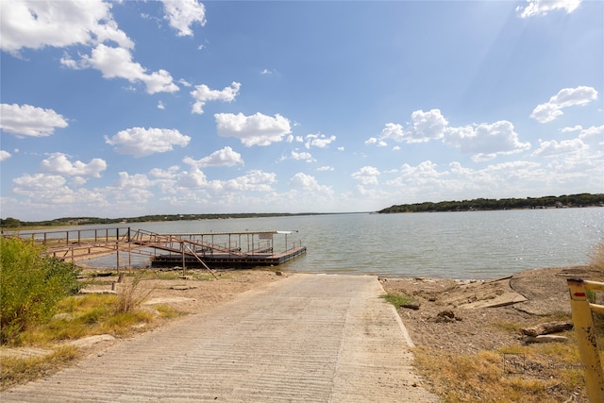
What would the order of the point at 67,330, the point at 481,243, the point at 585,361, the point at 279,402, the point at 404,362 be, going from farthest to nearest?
1. the point at 481,243
2. the point at 67,330
3. the point at 404,362
4. the point at 279,402
5. the point at 585,361

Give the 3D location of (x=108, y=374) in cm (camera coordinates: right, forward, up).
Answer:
(-315, 564, -281)

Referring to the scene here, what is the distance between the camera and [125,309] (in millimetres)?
9516

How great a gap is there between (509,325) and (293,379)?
6.71 metres

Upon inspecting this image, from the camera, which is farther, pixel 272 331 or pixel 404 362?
pixel 272 331

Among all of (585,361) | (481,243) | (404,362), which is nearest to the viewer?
(585,361)

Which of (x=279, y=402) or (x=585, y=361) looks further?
(x=279, y=402)

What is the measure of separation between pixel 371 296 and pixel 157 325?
7.75 meters

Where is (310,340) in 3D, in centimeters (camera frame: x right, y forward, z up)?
(17, 730, -292)

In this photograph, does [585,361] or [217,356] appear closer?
[585,361]

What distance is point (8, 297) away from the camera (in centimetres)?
687

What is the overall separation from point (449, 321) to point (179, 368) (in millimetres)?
7227

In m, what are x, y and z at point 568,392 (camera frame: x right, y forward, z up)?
(3.60, 4.68, -2.57)

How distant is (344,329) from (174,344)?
3802 millimetres

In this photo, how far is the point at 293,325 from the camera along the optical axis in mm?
8734

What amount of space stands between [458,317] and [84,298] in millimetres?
11856

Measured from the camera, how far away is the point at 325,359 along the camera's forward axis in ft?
20.0

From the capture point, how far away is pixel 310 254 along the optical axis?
145 ft

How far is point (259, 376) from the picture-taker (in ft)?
17.7

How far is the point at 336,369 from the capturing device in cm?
561

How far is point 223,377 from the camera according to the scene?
5340mm

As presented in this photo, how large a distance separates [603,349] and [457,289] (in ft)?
36.7

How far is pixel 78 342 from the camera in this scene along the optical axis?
281 inches
